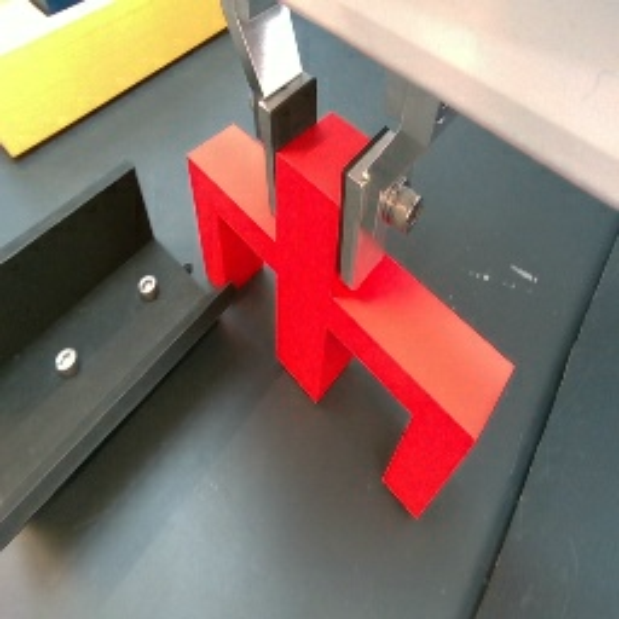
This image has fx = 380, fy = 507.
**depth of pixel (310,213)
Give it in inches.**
5.2 in

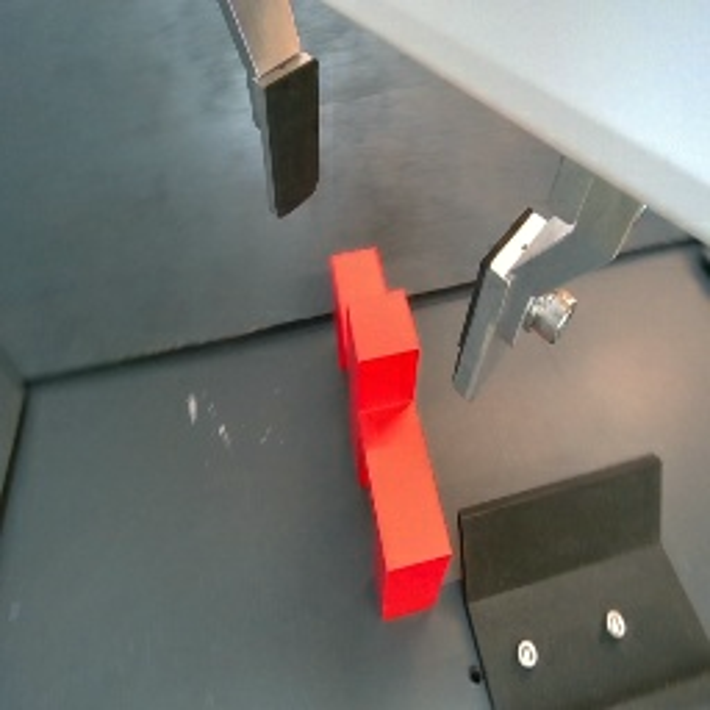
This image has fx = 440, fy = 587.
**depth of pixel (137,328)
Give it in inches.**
12.8 in

